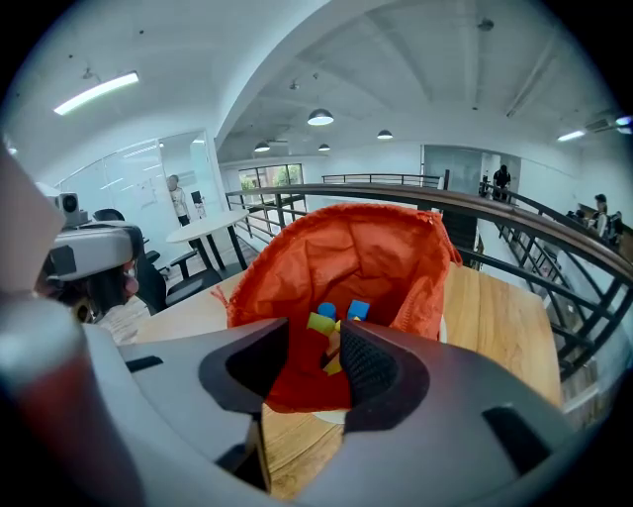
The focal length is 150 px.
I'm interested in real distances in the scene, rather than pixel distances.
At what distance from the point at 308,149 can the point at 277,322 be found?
24.111 feet

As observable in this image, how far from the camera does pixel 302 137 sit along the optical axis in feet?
17.852

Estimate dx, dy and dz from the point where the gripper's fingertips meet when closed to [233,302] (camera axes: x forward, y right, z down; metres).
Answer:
(0.020, -0.066, -0.003)

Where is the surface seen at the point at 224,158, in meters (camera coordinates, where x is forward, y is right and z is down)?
(4.696, -3.360, -3.421)

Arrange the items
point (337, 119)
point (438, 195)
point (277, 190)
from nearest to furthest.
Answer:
point (438, 195) < point (277, 190) < point (337, 119)

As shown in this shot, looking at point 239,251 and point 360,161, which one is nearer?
point 239,251

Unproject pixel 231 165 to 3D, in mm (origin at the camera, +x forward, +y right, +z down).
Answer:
(4961, -3122, -3222)

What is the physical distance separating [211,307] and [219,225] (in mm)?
1148

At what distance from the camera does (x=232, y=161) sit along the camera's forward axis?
4.810 meters

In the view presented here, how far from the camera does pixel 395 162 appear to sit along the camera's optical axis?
527.3 centimetres

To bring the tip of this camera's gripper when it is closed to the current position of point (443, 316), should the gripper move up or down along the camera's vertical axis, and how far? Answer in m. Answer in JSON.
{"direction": "down", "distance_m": 0.118}

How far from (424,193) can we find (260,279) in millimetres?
720

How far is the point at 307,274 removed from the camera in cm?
18.0

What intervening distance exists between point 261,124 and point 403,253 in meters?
6.664

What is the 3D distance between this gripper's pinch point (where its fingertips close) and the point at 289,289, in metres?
0.064

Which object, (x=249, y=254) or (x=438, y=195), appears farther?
(x=249, y=254)

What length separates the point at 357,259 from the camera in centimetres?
20.0

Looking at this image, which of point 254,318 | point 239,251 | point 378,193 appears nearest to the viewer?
point 254,318

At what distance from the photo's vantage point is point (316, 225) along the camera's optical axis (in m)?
0.185

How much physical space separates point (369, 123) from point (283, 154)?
387.0 cm

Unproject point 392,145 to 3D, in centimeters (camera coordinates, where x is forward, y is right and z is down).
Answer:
(497.0, 327.9, -425.5)

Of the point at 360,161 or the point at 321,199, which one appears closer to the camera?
the point at 360,161

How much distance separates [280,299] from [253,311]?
0.033 metres

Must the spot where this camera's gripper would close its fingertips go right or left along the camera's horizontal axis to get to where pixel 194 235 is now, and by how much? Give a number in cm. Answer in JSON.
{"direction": "left", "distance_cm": 107.7}

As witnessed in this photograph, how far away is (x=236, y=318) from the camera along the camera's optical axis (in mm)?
124

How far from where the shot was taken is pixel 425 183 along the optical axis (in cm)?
485.7

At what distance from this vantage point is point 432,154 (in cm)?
425.6
